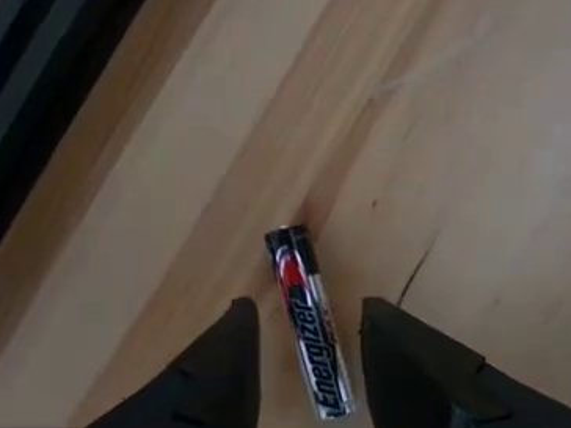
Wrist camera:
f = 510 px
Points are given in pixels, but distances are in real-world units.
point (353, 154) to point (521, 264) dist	4 centimeters
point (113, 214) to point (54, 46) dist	4 centimeters
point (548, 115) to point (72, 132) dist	11 centimeters
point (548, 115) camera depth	12 centimeters
